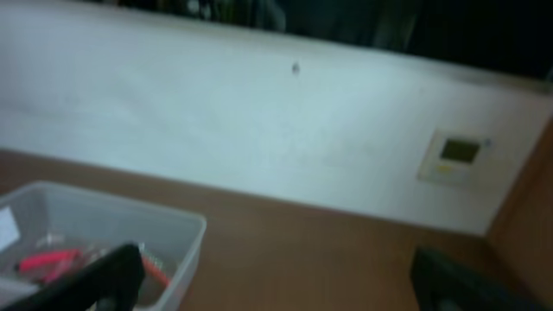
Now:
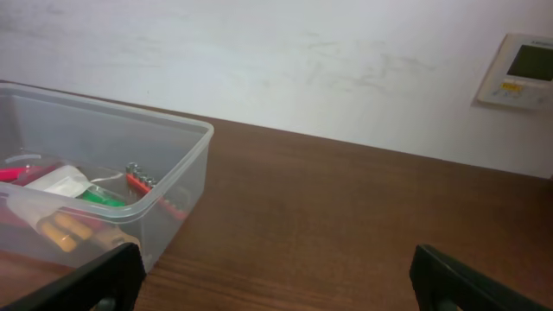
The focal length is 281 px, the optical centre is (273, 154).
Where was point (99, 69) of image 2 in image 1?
[107, 144]
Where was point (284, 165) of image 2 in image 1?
[263, 234]
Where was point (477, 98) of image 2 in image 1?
[419, 174]
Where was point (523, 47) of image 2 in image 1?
[448, 139]
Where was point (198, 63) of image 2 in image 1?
[192, 142]
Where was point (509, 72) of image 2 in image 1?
[441, 157]
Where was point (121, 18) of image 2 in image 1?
[128, 106]
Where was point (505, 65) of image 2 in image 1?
[437, 151]
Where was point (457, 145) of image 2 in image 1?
[408, 209]
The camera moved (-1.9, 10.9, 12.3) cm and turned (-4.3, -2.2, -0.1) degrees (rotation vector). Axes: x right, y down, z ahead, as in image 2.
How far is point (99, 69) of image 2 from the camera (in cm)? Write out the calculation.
Match in image 1: (107, 144)
Lens distortion: small
Without the rotation = (107, 144) rotated by (4.3, 2.2, 0.1) degrees = (120, 123)
Disparity in y = 123 - 69 = 54 px
Pixels from centre = 123 - 154 = -31 px
Depth = (focal length × move down - pixels from centre × move ahead) / disparity = (281 × 10.9 - (-31) × 12.3) / 54 = (3062.9 - (-381.3)) / 54 = 3444.2 / 54 = 63.8 cm
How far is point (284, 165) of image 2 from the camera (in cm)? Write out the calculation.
Match in image 1: (263, 234)
Lens distortion: small
Without the rotation = (263, 234) rotated by (4.3, 2.2, 0.1) degrees = (274, 212)
Disparity in y = 212 - 165 = 47 px
Pixels from centre = 212 - 154 = 58 px
Depth = (focal length × move down - pixels from centre × move ahead) / disparity = (281 × 10.9 - 58 × 12.3) / 47 = (3062.9 - 713.4) / 47 = 2349.5 / 47 = 50.0 cm
